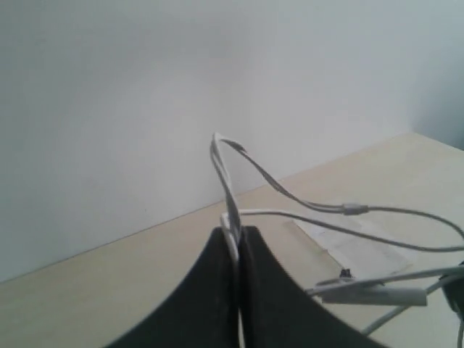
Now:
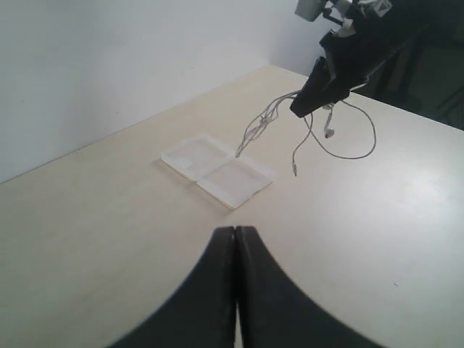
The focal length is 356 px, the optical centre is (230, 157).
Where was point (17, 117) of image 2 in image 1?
[182, 171]
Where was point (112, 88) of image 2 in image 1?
[257, 150]
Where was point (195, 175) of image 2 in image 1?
[326, 243]
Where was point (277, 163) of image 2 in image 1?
[418, 244]
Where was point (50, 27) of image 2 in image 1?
[218, 101]
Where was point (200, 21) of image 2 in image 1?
[343, 92]
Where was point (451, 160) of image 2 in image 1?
out of view
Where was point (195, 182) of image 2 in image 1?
[326, 250]
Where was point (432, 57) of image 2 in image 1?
out of view
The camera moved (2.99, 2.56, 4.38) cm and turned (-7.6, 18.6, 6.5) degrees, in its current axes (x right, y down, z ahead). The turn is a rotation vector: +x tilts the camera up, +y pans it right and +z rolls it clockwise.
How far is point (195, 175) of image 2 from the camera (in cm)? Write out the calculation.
Same point in image 1: (326, 243)
Lens distortion: small
Corrected for the turn = (326, 243) rotated by (7.6, -18.6, -6.5) degrees = (213, 188)
Disparity in x = 213 − 195 = 18 px
Pixels from centre = 213 − 230 = -17 px
Depth = (focal length × move right − pixels from centre × move ahead) / disparity = (356 × 2.99 − (-17) × 4.38) / 18 = (1064.44 − (-74.46)) / 18 = 1138.9 / 18 = 63.3 cm
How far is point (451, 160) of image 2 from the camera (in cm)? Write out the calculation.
Same point in image 1: out of view, so can't triangulate
Depth ≈ 71.8 cm
